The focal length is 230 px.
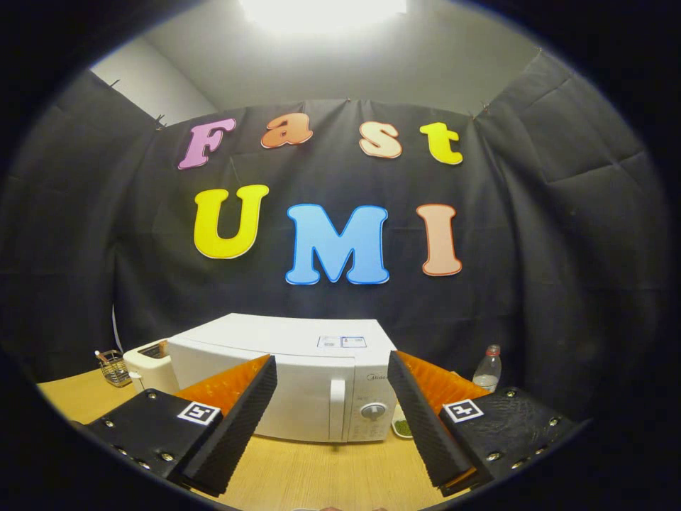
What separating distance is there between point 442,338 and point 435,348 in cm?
4.6

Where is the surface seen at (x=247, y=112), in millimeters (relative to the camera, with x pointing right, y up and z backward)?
(-463, 850, -904)

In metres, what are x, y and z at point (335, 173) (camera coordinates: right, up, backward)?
(-0.018, 0.356, -0.830)

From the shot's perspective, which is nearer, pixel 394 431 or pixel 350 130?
pixel 394 431

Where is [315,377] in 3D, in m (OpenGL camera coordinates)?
(-0.035, -0.200, -0.290)

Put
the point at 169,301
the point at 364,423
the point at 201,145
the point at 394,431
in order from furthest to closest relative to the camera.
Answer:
the point at 201,145
the point at 169,301
the point at 394,431
the point at 364,423

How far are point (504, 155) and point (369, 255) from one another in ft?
2.588

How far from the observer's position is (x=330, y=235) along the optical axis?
788 millimetres

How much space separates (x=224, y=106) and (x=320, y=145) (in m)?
2.079

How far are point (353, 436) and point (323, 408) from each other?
0.105m

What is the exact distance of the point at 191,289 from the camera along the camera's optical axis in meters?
0.748

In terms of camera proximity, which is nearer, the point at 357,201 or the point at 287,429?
the point at 287,429

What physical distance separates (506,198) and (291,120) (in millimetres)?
1011

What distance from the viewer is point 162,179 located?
80.5cm

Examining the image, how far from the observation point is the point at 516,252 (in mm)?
701

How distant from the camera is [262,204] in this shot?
80.8 cm

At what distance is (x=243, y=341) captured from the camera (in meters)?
0.355

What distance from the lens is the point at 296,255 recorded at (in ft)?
2.546

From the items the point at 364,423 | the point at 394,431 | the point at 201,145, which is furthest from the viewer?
the point at 201,145

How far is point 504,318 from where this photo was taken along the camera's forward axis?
66.7 centimetres

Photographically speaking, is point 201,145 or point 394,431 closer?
point 394,431

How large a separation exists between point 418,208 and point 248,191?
64.0cm

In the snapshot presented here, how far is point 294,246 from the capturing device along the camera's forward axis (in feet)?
2.571
